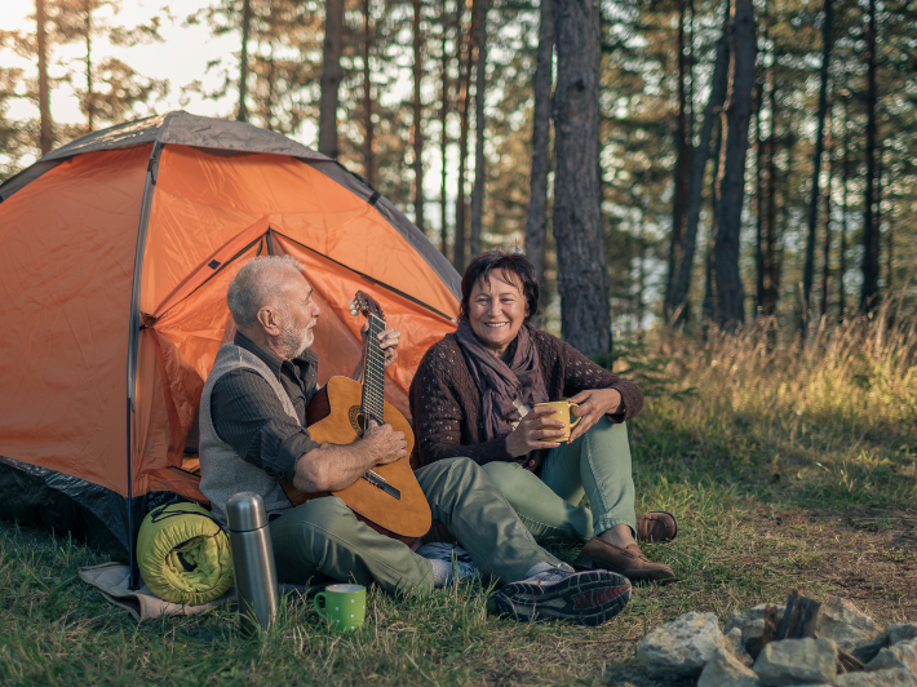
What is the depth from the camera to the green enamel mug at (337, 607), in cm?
239.6
